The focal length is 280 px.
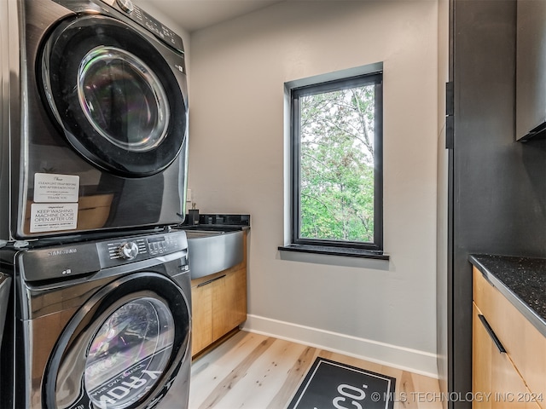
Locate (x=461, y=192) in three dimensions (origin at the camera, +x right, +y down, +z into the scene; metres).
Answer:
(0.81, -0.05, 1.20)

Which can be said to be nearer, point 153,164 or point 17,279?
point 17,279

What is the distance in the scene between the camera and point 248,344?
2.12 meters

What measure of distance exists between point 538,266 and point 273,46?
215 cm

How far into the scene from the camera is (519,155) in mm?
1149

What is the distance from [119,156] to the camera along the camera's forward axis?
97cm

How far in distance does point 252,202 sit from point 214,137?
69 centimetres

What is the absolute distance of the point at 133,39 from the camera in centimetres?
104

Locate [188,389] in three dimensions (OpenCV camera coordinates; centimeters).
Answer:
(-38, 84, 126)

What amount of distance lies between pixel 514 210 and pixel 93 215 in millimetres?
1611

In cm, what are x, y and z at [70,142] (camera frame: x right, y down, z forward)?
(-62, -19, 85)

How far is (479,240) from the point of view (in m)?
1.19

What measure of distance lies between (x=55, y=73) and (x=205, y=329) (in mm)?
1627

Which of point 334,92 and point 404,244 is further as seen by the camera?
point 334,92

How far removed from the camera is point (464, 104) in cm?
121

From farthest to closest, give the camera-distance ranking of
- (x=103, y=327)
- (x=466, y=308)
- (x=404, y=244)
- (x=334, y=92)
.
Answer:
1. (x=334, y=92)
2. (x=404, y=244)
3. (x=466, y=308)
4. (x=103, y=327)

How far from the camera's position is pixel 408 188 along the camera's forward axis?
1.83 meters

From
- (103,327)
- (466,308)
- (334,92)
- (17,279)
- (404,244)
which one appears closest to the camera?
(17,279)

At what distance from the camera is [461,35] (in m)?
1.20

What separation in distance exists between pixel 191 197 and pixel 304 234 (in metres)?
1.10

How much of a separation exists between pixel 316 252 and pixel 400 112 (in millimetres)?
1123

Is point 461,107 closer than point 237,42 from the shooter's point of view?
Yes

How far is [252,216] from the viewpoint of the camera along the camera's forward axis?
7.66ft
